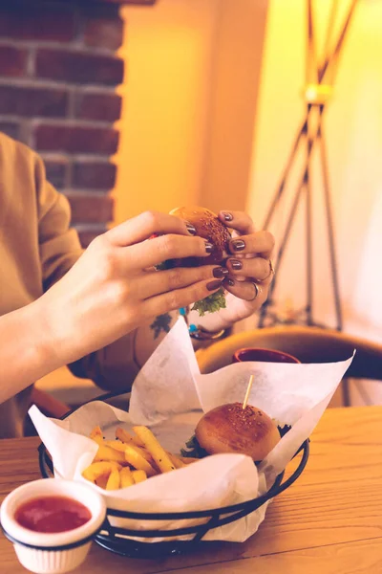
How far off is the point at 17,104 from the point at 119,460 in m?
1.38

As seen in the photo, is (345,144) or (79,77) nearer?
(79,77)

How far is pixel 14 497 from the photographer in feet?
1.73

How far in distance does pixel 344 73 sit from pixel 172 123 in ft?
2.57

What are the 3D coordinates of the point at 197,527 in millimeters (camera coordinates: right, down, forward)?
(6, 234, 587)

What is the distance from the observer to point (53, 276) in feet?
3.82

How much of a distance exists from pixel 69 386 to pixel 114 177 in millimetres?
889

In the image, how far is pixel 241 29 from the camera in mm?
2525

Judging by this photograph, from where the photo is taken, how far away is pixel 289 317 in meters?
2.57

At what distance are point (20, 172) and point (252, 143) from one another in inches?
62.4

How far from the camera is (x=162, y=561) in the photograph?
2.03 feet

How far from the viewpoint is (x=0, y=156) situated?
110cm

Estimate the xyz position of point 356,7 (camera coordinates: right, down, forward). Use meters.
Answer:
(0.67, -1.13, 2.43)

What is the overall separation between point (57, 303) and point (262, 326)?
1841 millimetres

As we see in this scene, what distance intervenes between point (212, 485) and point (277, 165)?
86.3 inches

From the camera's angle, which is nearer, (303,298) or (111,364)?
(111,364)

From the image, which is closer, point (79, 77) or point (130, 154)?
point (79, 77)

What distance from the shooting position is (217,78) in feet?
8.79

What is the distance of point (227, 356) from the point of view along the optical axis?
1.18 m

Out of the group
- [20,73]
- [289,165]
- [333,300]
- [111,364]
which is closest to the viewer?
[111,364]

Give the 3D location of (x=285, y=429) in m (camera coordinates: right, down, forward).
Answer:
(0.12, 0.18, 0.78)

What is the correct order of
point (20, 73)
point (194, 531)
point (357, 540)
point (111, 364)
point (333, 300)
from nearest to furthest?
1. point (194, 531)
2. point (357, 540)
3. point (111, 364)
4. point (20, 73)
5. point (333, 300)

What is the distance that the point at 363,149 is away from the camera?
8.60ft
